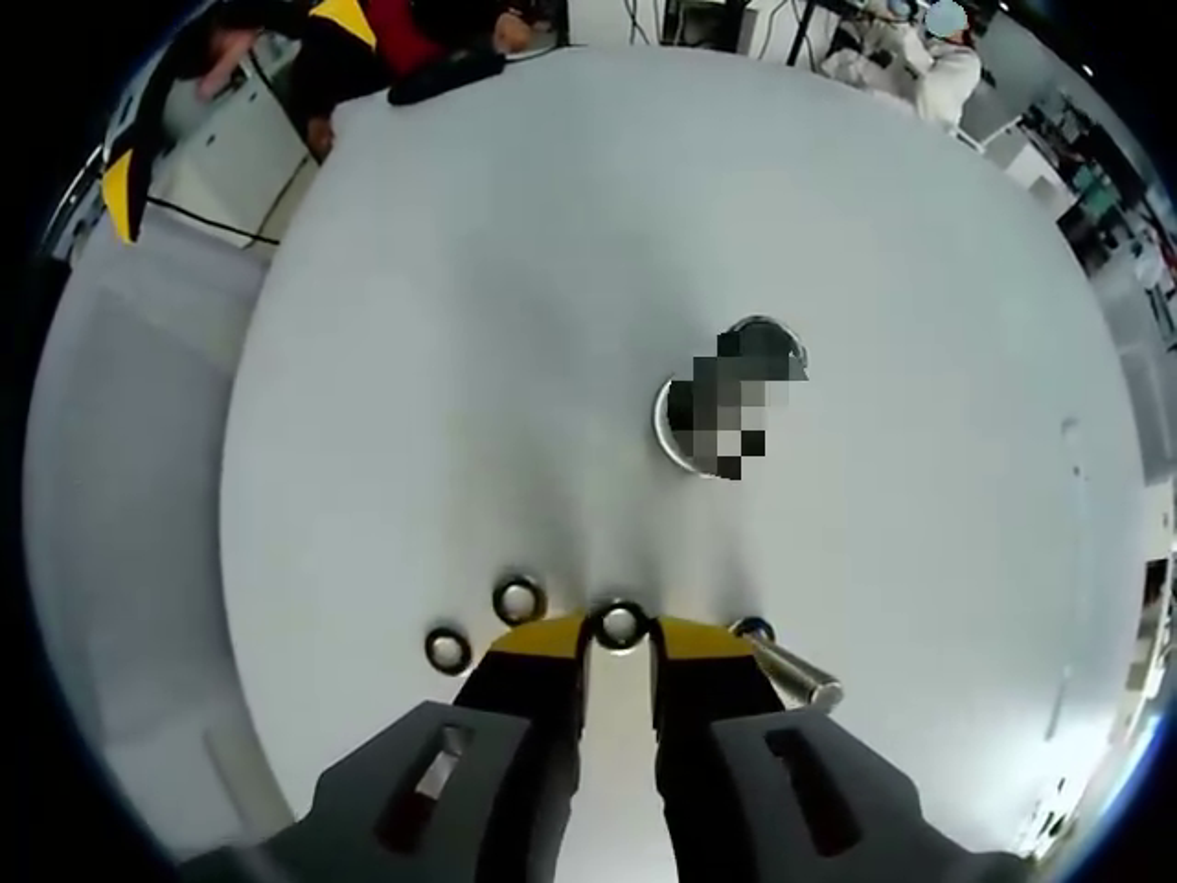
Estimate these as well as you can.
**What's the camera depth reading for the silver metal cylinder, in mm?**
Approximately 76 millimeters

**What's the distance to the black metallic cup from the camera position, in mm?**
Approximately 102 millimeters

